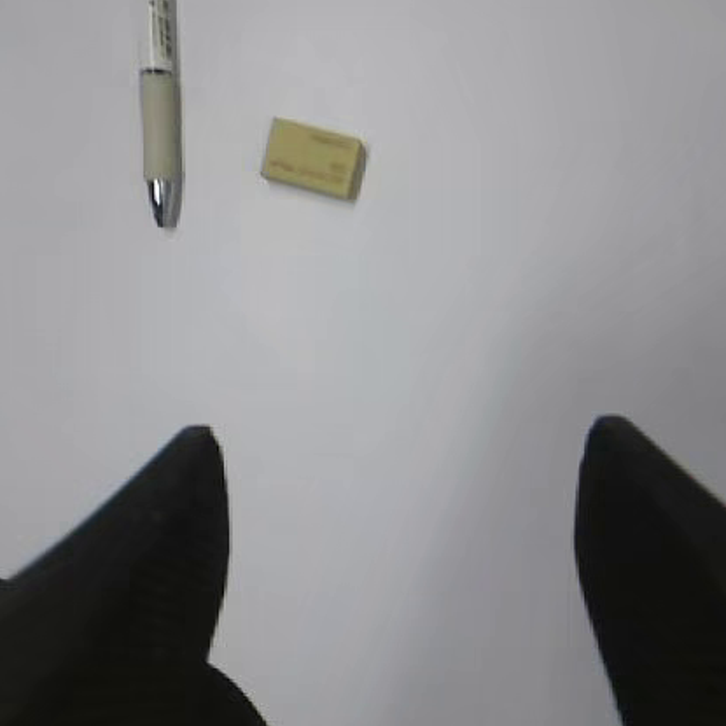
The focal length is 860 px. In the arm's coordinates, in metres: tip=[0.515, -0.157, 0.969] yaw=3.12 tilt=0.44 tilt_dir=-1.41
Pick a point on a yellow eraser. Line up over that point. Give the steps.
Yellow eraser: at (307, 156)
Where the gripper would land: (439, 382)
Gap right in the picture ≈ -0.045 m
Gap up in the picture ≈ 0.079 m
Picture right, in the arm's axes = (cos(yaw), sin(yaw)) = (cos(3.12), sin(3.12)) = (-1.000, 0.022)
Picture up, in the arm's axes = (-sin(yaw), cos(yaw)) = (-0.022, -1.000)
Move = gap right · picture right + gap up · picture up = -0.045 · (-1.000, 0.022) + 0.079 · (-0.022, -1.000) = (0.043, -0.080) m
Target = tip + move = (0.515, -0.157) + (0.043, -0.080) = (0.558, -0.237) m
Length of the move = √(0.043² + (-0.080)²) = 0.091 m
Already lined up (within 0.02 m)? 0.091 ≥ 0.02, so no
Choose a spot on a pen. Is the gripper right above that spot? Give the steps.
Pen: at (158, 95)
Where the gripper would land: (439, 382)
Gap right in the picture ≈ -0.097 m
Gap up in the picture ≈ 0.101 m
Picture right, in the arm's axes = (cos(yaw), sin(yaw)) = (cos(3.12), sin(3.12)) = (-1.000, 0.022)
Picture up, in the arm's axes = (-sin(yaw), cos(yaw)) = (-0.022, -1.000)
Move = gap right · picture right + gap up · picture up = -0.097 · (-1.000, 0.022) + 0.101 · (-0.022, -1.000) = (0.095, -0.103) m
Target = tip + move = (0.515, -0.157) + (0.095, -0.103) = (0.610, -0.260) m
Length of the move = √(0.095² + (-0.103)²) = 0.140 m
Lined up (within 0.02 m)? 0.140 ≥ 0.02, so no
